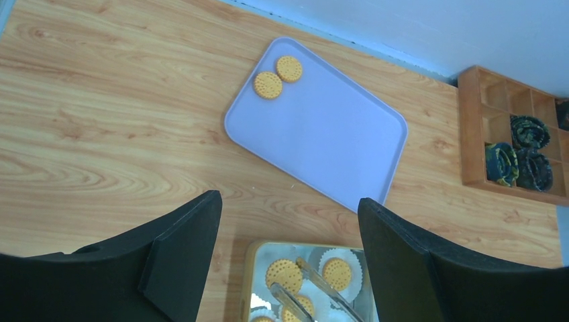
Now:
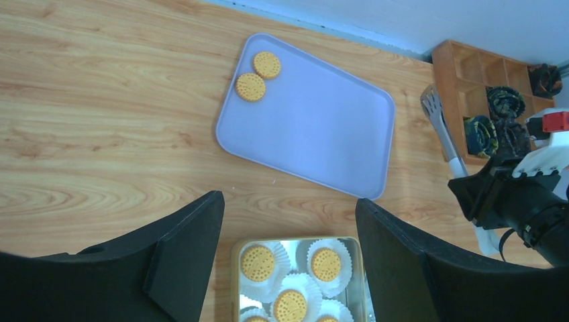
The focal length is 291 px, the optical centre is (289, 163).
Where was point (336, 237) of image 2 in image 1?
[349, 248]
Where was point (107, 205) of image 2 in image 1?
[134, 190]
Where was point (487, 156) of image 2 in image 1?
[506, 184]
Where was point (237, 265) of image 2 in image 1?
[252, 263]
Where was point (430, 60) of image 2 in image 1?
[455, 84]
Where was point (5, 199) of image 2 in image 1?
[46, 174]
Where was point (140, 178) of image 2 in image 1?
[168, 168]
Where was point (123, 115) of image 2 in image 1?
[158, 107]
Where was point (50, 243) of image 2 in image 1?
[80, 220]
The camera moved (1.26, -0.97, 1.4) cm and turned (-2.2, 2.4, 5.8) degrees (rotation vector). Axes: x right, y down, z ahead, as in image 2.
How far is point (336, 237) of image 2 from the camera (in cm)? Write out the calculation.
Match in image 1: (349, 248)
Lens distortion: small
Without the rotation = (349, 248) rotated by (2.2, -2.4, -5.8) degrees = (343, 230)
Disparity in x = 343 - 336 = 7 px, too small to triangulate
Estimated depth ≈ 43.1 cm
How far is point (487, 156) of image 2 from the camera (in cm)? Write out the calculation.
Match in image 1: (506, 184)
Lens distortion: small
Without the rotation = (506, 184) rotated by (2.2, -2.4, -5.8) degrees = (488, 152)
Disparity in y = 152 - 156 = -4 px, too small to triangulate
Estimated depth ≈ 55.4 cm
